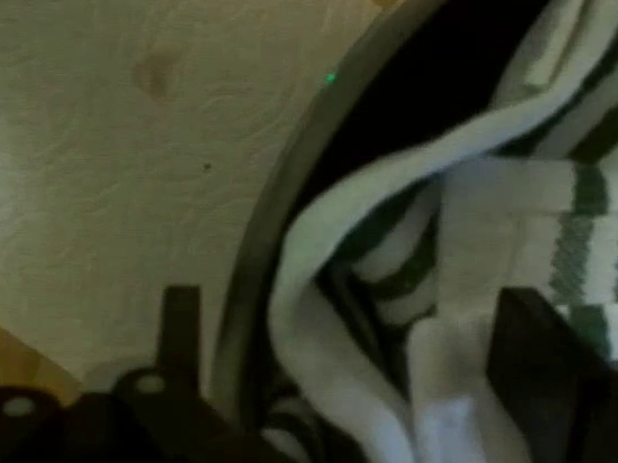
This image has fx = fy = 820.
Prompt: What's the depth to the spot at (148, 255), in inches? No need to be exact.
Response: approximately 12 inches

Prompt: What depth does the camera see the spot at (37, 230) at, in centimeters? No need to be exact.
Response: approximately 29 centimeters

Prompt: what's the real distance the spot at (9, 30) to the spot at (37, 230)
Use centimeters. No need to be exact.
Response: approximately 7 centimeters

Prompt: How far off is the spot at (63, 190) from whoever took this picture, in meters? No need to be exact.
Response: approximately 0.29 meters

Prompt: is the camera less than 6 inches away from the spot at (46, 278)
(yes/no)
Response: no

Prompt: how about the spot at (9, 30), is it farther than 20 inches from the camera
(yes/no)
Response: no

